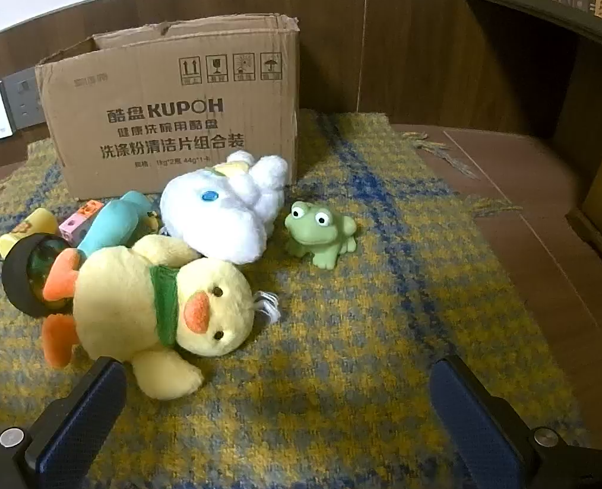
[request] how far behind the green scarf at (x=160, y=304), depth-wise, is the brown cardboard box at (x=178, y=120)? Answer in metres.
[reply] 0.100
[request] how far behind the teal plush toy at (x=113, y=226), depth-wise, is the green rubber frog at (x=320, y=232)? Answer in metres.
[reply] 0.038
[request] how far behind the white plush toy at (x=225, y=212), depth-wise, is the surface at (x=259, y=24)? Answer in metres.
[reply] 0.147
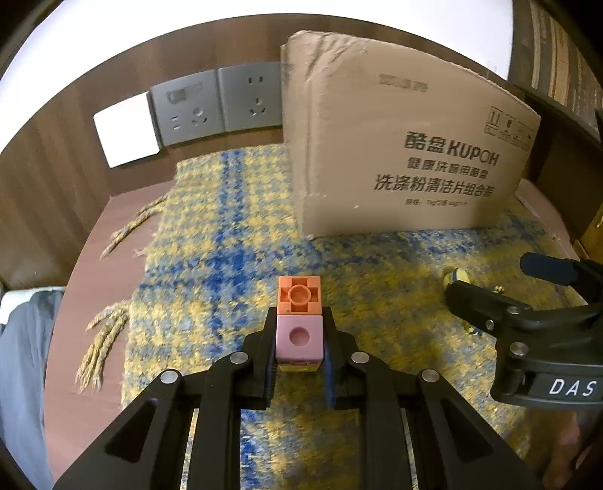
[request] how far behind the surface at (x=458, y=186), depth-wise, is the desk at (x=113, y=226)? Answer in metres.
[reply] 0.070
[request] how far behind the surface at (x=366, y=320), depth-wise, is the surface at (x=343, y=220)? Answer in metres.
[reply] 0.032
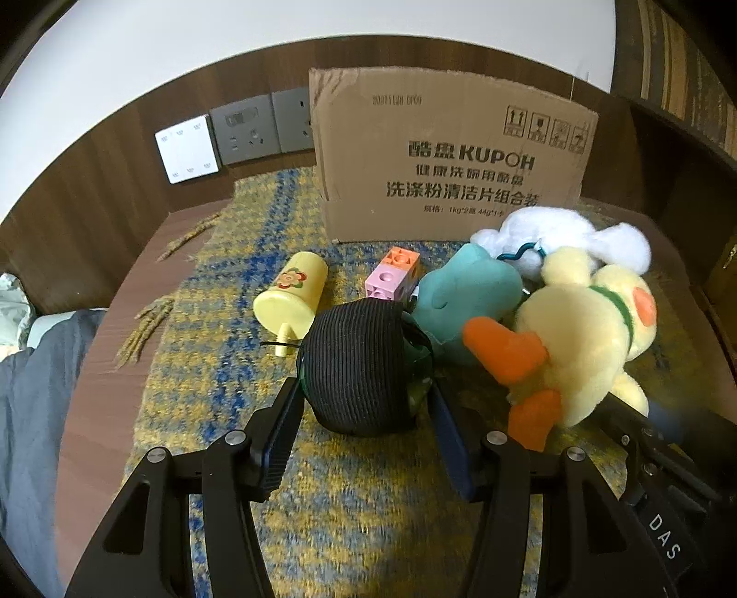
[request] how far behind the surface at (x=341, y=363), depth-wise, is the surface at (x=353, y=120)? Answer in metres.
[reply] 0.061
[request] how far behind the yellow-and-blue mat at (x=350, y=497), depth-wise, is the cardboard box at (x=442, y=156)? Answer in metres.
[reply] 0.058
